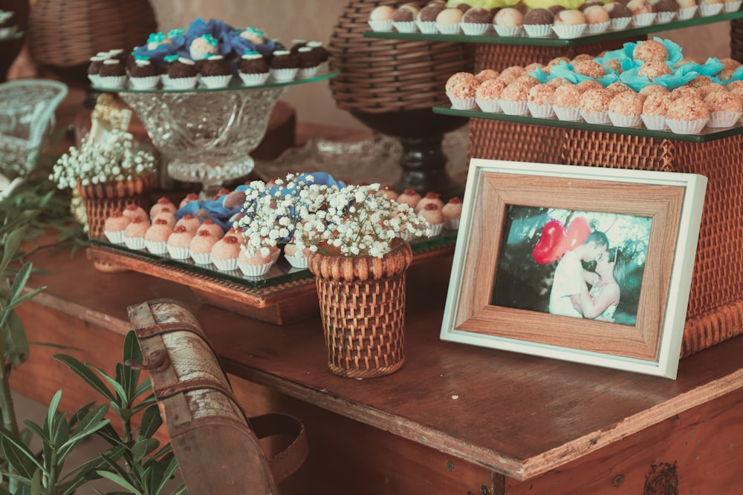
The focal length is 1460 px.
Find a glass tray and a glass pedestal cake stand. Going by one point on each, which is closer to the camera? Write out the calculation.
Glass tray: pixel (277, 268), depth ≈ 145.1 cm
Glass pedestal cake stand: pixel (207, 126), depth ≈ 176.1 cm
Comparison: 145.1 < 176.1
Closer: glass tray
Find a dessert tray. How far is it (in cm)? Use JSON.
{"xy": [241, 289], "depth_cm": 142.6}
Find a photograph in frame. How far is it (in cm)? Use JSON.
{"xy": [576, 263], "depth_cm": 135.1}
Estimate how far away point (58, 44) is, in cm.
230.4
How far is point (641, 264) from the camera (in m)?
1.320
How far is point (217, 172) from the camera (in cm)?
176.8
